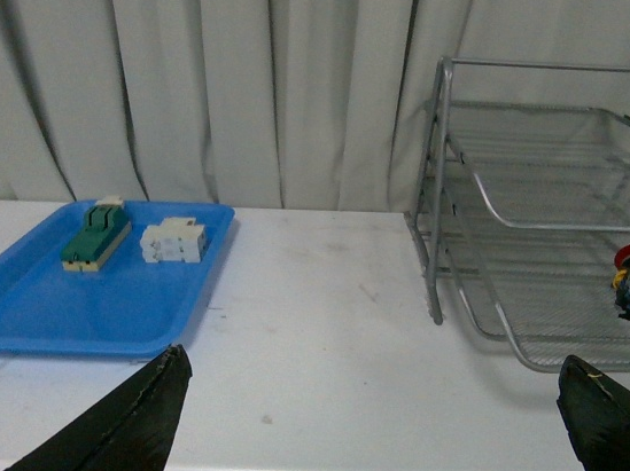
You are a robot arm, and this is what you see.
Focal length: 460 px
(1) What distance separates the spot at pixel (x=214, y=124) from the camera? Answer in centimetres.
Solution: 67.6 centimetres, roughly.
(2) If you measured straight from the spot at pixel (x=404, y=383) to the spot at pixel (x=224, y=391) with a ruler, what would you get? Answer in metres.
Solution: Around 0.171 metres.
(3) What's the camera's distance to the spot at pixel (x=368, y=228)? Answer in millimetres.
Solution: Around 724 millimetres.
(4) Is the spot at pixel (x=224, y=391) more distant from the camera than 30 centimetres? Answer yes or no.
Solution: Yes
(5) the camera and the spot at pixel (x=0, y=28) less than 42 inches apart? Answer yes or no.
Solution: Yes
